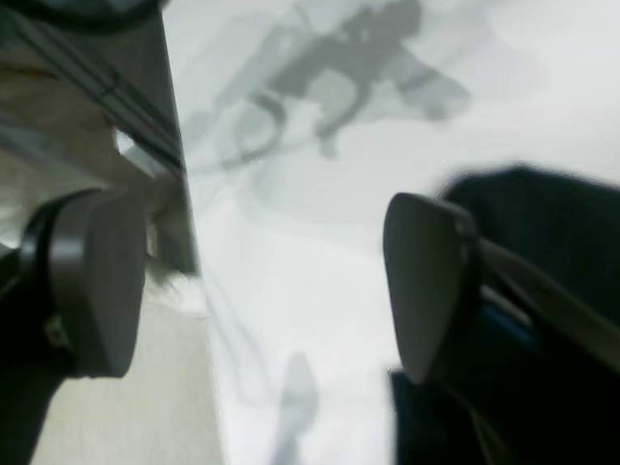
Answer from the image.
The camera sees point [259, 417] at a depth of 31cm.
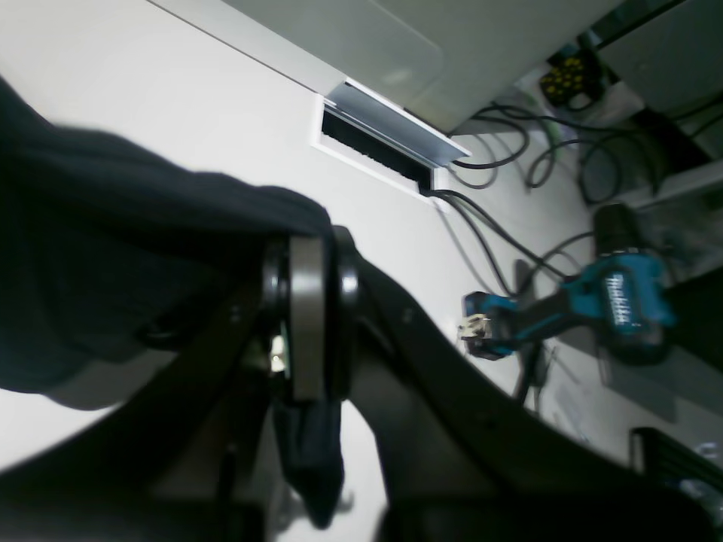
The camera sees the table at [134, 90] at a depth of 40cm.
